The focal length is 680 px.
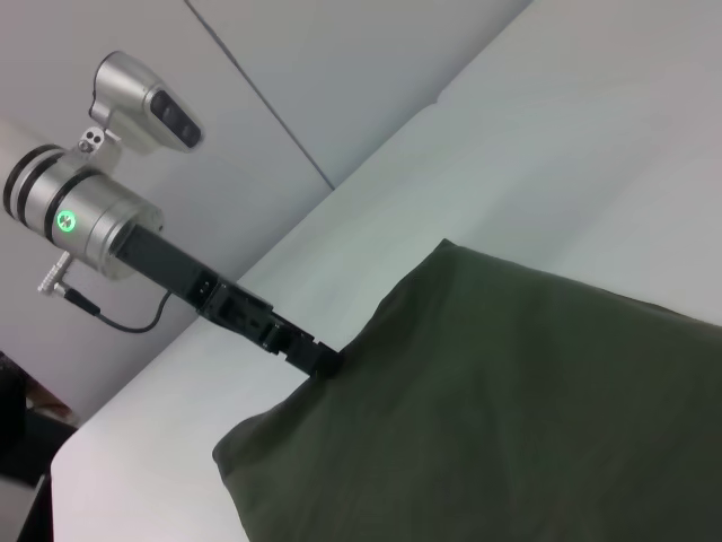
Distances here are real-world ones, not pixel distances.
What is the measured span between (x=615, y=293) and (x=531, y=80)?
38.1 centimetres

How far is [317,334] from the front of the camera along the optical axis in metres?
0.569

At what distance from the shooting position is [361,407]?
1.396 feet

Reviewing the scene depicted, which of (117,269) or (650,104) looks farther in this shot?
(650,104)

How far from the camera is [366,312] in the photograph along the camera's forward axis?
21.55 inches

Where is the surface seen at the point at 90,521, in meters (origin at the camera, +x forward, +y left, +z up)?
(0.569, 0.228, -0.204)

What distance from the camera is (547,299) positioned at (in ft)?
1.323

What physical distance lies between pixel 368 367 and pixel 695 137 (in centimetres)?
25.6

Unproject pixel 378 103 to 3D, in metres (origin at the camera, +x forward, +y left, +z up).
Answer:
(0.854, -0.014, 0.212)

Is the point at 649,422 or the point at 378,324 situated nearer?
the point at 649,422

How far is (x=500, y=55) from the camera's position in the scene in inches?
32.15

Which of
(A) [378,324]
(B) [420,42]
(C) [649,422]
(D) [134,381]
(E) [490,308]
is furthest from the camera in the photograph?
(B) [420,42]

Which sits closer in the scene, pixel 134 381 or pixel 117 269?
pixel 117 269

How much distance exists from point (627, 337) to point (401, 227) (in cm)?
31.0

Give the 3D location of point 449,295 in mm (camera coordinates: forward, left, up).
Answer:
(459, -55, -15)

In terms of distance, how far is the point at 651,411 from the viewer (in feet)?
0.989

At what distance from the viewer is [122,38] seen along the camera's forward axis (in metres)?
0.731

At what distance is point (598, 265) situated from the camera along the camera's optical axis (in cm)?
40.1

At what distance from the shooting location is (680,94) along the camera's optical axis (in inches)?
19.28

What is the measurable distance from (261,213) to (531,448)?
22.04 inches

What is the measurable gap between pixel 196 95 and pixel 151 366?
306mm

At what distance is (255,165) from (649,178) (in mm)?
490

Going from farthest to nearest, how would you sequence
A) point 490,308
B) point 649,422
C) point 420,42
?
1. point 420,42
2. point 490,308
3. point 649,422
